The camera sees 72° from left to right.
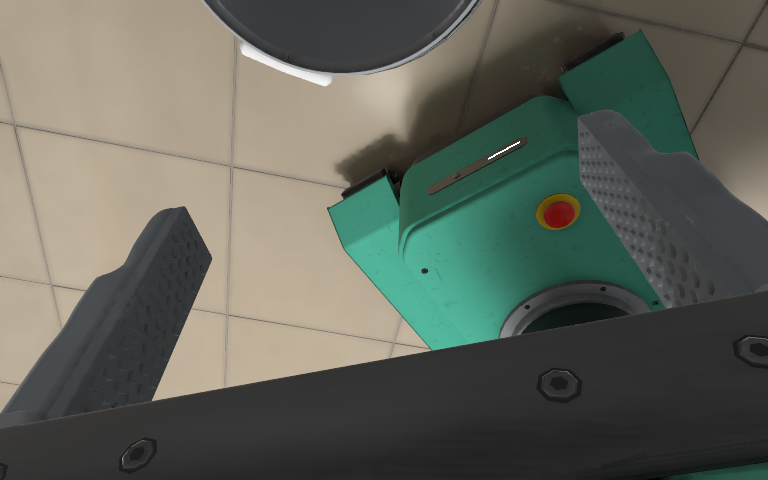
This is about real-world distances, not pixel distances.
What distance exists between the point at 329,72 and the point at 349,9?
0.151m

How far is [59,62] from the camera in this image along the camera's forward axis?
757 mm

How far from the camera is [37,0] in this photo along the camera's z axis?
708mm

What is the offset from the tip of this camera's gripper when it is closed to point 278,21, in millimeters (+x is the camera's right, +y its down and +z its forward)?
(-102, -199, 364)

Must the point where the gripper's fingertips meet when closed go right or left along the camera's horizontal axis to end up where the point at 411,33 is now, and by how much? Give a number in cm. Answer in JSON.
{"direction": "right", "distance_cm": 2.7}

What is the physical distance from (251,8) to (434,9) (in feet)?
0.563

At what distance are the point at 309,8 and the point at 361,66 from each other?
0.434ft

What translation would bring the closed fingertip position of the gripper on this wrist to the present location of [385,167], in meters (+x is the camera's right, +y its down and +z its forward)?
(0.003, -0.100, 0.681)

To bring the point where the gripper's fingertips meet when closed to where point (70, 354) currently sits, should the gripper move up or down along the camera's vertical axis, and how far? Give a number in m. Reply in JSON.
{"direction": "down", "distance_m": 0.036}

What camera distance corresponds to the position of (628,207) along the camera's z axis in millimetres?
115

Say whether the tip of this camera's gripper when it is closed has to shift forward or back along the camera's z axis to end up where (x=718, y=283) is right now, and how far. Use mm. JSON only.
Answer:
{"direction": "back", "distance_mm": 70}

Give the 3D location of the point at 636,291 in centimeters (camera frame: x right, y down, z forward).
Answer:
(30.9, 6.3, 65.1)

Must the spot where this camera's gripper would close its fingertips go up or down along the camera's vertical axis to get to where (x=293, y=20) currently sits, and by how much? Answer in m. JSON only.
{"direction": "up", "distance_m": 0.207}

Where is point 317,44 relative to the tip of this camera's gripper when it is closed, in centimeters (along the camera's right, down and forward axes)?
(-6.3, -17.5, 36.1)

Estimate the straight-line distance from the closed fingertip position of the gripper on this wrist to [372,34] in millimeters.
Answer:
425

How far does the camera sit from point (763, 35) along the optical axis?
696 mm

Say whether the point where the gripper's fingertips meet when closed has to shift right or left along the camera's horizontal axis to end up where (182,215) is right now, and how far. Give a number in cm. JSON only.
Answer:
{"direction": "left", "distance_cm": 5.6}

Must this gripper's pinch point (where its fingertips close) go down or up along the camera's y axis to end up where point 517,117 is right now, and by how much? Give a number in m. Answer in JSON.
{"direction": "up", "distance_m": 0.138}

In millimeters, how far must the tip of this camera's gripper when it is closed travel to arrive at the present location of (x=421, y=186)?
528

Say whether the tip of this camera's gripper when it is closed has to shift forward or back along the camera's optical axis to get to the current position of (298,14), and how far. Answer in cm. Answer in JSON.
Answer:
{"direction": "forward", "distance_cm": 39.5}
